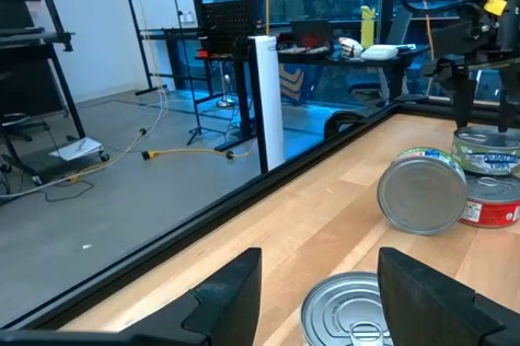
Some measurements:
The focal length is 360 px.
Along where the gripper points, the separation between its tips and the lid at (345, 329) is 9.1 centimeters.
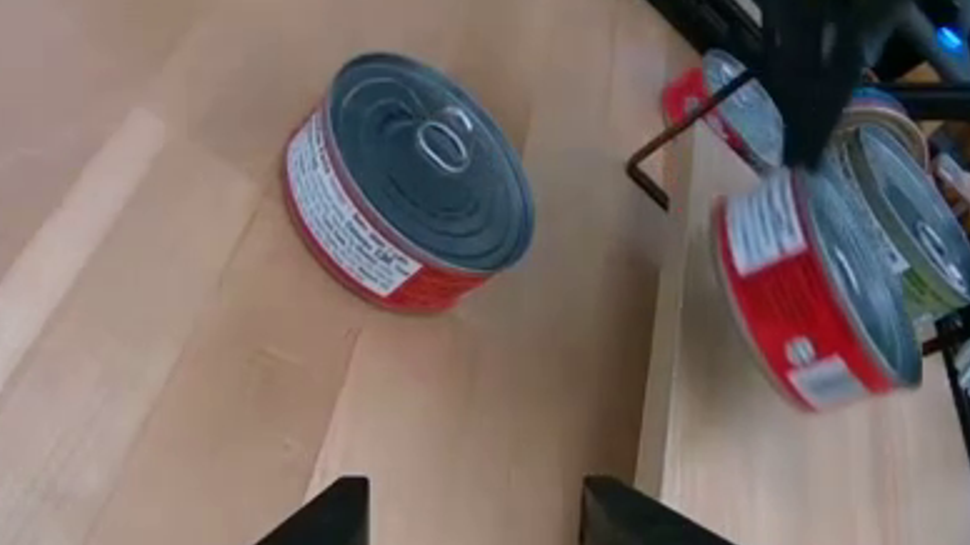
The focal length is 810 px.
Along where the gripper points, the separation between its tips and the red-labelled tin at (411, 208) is 16.0 centimeters.
